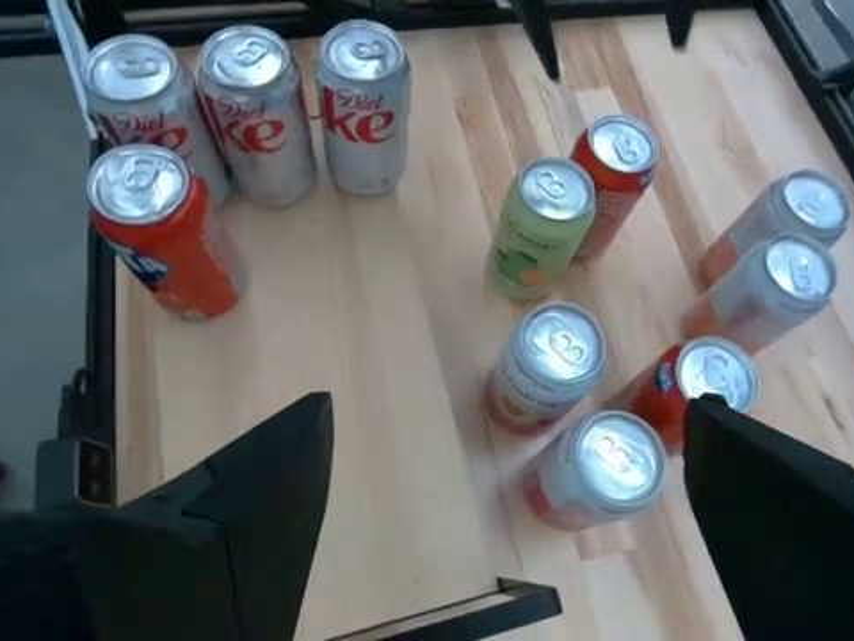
<question>Before grasping the red can near <616, 145>, does the gripper need to go left? Write 1 for yes and 0 for no.</question>
<answer>0</answer>
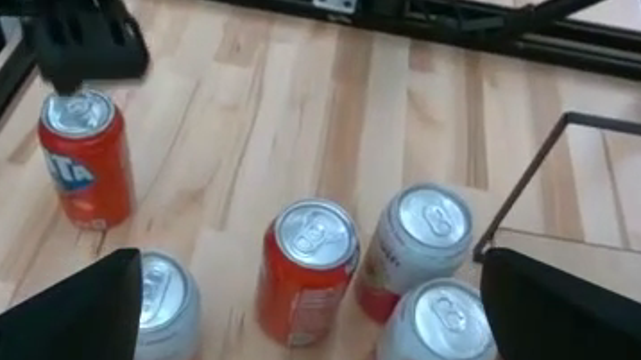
<question>Before grasping the silver-topped can near <423, 237>, does the gripper need to go left? Write 1 for yes and 0 for no.</question>
<answer>0</answer>
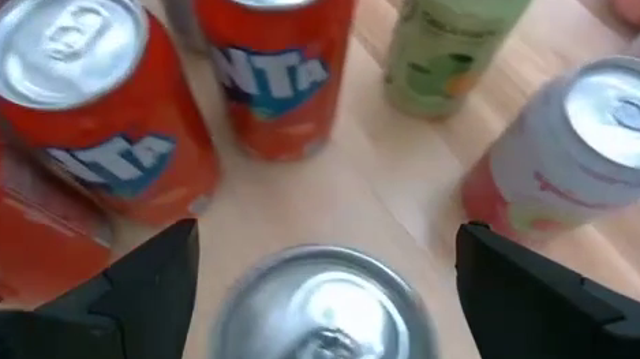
<question>Before grasping the silver-topped can near <599, 142>, does the gripper need to go left? Write 1 for yes and 0 for no.</question>
<answer>0</answer>
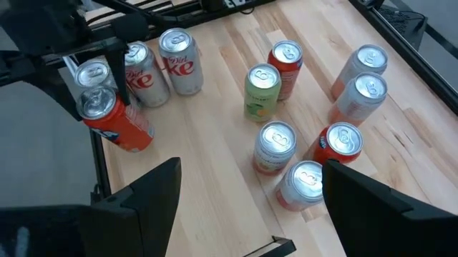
<question>Before grasping the green can near <262, 81>, does the gripper need to go left? Write 1 for yes and 0 for no.</question>
<answer>0</answer>
